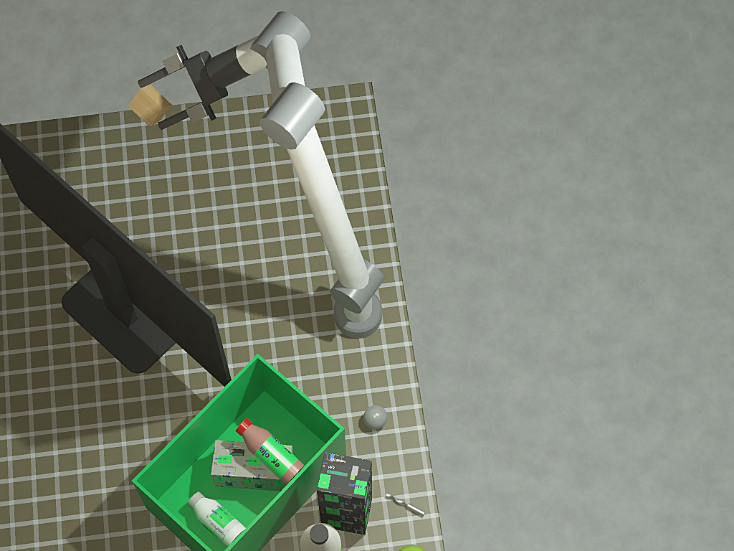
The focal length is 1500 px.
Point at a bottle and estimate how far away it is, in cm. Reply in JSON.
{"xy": [269, 451], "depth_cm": 252.9}
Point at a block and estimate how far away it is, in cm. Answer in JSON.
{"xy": [150, 105], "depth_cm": 250.7}
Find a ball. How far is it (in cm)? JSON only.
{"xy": [375, 417], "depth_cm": 264.6}
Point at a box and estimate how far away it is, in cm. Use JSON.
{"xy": [345, 492], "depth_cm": 239.8}
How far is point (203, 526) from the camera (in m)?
2.608
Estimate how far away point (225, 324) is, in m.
2.764
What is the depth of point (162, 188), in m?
2.880
